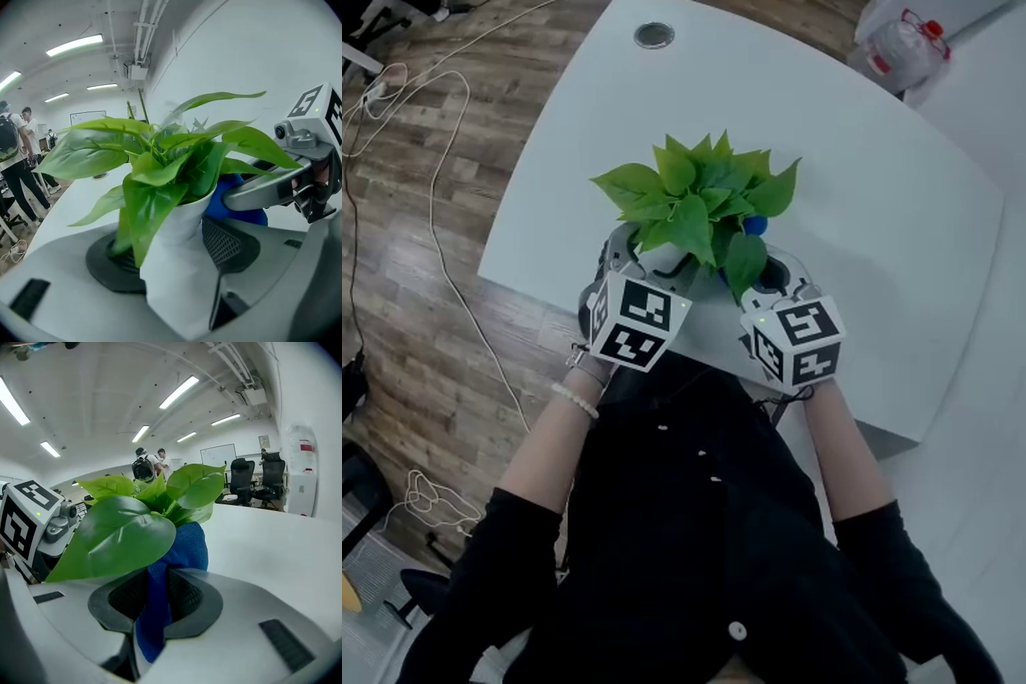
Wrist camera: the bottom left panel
How far off is the surface at [218, 429] from whoever took this picture, in m? Tell me briefly. Answer: 3.91 m or so.
Is the surface at [214, 458] nearer than 2 m to the camera or not? Reply YES or NO. Answer: NO
If I'm looking through this camera, how far away is the surface at [106, 427], in m? Tell me briefly. Answer: The depth is 2.65 m.
Estimate, in the real 3D scene, the distance from the surface at [218, 429] to the surface at [76, 456]. Answer in m. Tell me briefly. Answer: Straight line: 6.64 m.
Compute the depth of the surface at [76, 456] in camera coordinates. Answer in m. Tell me briefly. Answer: 2.83 m or so.
